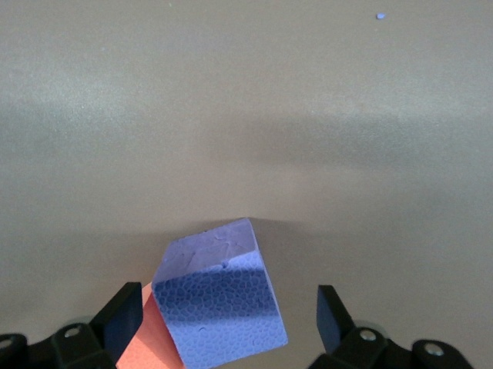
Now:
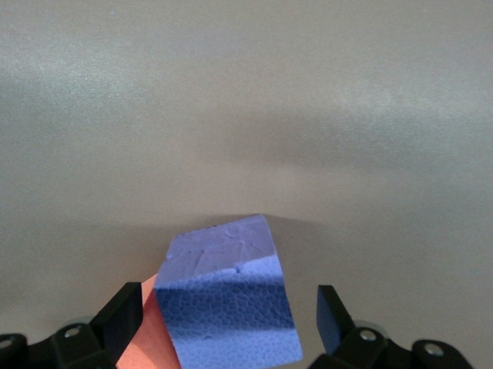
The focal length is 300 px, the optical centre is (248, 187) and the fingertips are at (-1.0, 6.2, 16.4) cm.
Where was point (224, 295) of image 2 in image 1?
[213, 289]
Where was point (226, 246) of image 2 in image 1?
[214, 247]
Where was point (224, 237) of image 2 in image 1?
[213, 239]
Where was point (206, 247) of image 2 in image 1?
[197, 249]
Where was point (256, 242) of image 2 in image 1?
[241, 241]
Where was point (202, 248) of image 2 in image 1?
[194, 250]
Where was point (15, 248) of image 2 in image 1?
[25, 263]
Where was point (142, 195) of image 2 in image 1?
[138, 207]
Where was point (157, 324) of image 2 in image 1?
[156, 320]
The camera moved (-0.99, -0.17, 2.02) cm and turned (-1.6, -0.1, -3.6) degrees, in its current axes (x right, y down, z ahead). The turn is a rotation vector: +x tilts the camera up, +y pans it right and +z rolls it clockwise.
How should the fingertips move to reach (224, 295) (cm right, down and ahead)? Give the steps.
Same point in image 1: (213, 289)
Lens distortion: small
With the camera's turn undone = (213, 289) rotated by (1.6, 0.1, 3.6) degrees = (208, 277)
Shift in y = 277 - 295 = -18 px
Pixels from centre = 277 - 187 = 90 px
Depth = (focal length * move down - pixels from centre * move ahead) / shift = (300 * (-0.17) - 90 * 2.02) / (-18) = (-51 - 181.8) / (-18) = -232.8 / (-18) = 12.9 cm
Right of the camera = (x - centre x) * depth / focal length = (224 - 248) * 12.9 / 300 = -1.0 cm
Down from the camera = (y - centre y) * depth / focal length = (295 - 187) * 12.9 / 300 = 4.6 cm
From the fingertips = (right, down, depth) - fingertips = (-1.0, 4.6, 12.9) - (-1.0, 6.2, 16.4) = (0.0, -1.6, -3.5) cm
Between the fingers? no
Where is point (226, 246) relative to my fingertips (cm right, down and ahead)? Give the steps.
Same point in image 1: (214, 247)
Lens distortion: small
With the camera's turn undone = (214, 247) rotated by (1.6, 0.1, 3.6) degrees = (211, 236)
Shift in x = 211 - 226 = -15 px
Pixels from centre = 211 - 248 = -37 px
Depth = (focal length * move right - pixels from centre * move ahead) / shift = (300 * (-0.99) - (-37) * 2.02) / (-15) = (-297 - (-74.74)) / (-15) = -222.26 / (-15) = 14.8 cm
Right of the camera = (x - centre x) * depth / focal length = (226 - 248) * 14.8 / 300 = -1.1 cm
Down from the camera = (y - centre y) * depth / focal length = (246 - 187) * 14.8 / 300 = 2.9 cm
From the fingertips = (right, down, depth) - fingertips = (-1.1, 2.9, 14.8) - (-1.0, 6.2, 16.4) = (-0.1, -3.3, -1.6) cm
Between the fingers? no
